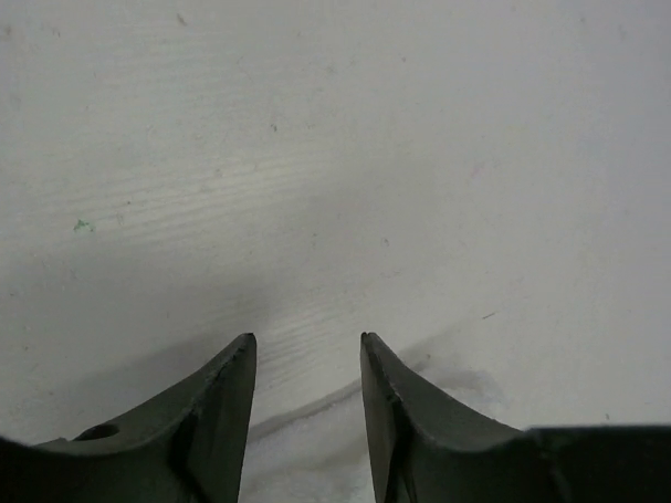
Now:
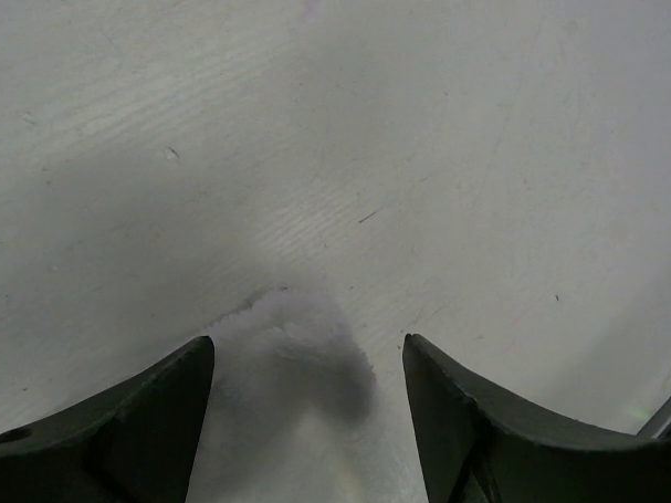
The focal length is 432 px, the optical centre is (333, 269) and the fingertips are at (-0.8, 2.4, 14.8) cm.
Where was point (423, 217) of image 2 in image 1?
[522, 324]
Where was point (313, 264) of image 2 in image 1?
[449, 343]
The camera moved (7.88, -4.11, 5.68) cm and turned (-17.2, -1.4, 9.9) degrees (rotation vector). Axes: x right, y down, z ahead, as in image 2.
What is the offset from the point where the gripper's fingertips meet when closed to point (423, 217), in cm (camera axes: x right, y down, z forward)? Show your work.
Same point in image 1: (522, 324)
Lens distortion: small
Without the rotation = (522, 324) rotated by (17.2, 1.4, -9.9) degrees = (534, 158)
Disparity in x = 534 - 423 = 111 px
Pixels from centre = 534 - 333 = 201 px
Depth = (focal length * move right - pixels from centre * move ahead) / disparity = (432 * 7.88 - 201 * 5.68) / 111 = (3404.16 - 1141.68) / 111 = 2262.48 / 111 = 20.4 cm
Right of the camera = (x - centre x) * depth / focal length = (423 - 333) * 20.4 / 432 = 4.2 cm
Down from the camera = (y - centre y) * depth / focal length = (217 - 269) * 20.4 / 432 = -2.5 cm
Offset = (right, down, depth) - fingertips = (4.2, -2.5, 20.4) - (-0.8, 2.4, 14.8) = (5.0, -4.9, 5.6) cm
If I closed now, would that point be between the fingertips? no
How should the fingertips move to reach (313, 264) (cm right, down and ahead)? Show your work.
Same point in image 1: (449, 343)
Lens distortion: small
Without the rotation = (449, 343) rotated by (17.2, 1.4, -9.9) degrees = (460, 191)
Disparity in x = 460 - 313 = 147 px
Pixels from centre = 460 - 333 = 127 px
Depth = (focal length * move right - pixels from centre * move ahead) / disparity = (432 * 7.88 - 127 * 5.68) / 147 = (3404.16 - 721.36) / 147 = 2682.8 / 147 = 18.3 cm
Right of the camera = (x - centre x) * depth / focal length = (313 - 333) * 18.3 / 432 = -0.8 cm
Down from the camera = (y - centre y) * depth / focal length = (264 - 269) * 18.3 / 432 = -0.2 cm
Offset = (right, down, depth) - fingertips = (-0.8, -0.2, 18.3) - (-0.8, 2.4, 14.8) = (0.0, -2.6, 3.5) cm
If I closed now, would that point be between the fingertips? no
